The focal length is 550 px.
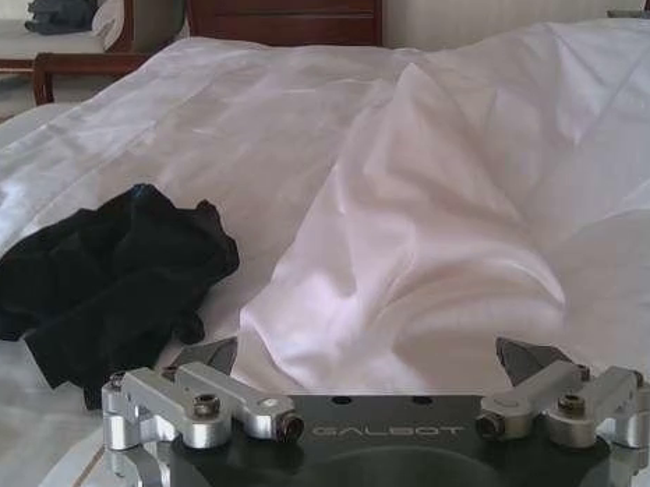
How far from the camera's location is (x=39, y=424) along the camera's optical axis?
485mm

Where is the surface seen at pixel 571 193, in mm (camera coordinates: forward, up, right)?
(537, 50, 247)

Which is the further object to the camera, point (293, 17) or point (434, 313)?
point (293, 17)

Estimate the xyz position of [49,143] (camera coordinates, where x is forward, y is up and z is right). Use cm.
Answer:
(105.0, 19.2, -52.6)

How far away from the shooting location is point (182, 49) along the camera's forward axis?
161.3 cm

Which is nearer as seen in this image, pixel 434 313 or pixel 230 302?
pixel 434 313

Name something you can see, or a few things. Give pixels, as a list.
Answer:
- clothes (98, 282)

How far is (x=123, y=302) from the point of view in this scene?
0.548 m

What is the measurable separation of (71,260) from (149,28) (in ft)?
9.715

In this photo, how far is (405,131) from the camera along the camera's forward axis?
0.403 metres

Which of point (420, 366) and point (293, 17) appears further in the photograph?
point (293, 17)

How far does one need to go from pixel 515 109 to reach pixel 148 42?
3.224m

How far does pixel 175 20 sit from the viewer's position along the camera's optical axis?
342.4 cm

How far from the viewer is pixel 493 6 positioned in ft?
10.819

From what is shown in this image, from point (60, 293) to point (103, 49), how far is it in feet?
9.532

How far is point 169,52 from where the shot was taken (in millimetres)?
1629

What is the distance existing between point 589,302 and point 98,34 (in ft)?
10.878

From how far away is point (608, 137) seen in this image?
57.8 cm
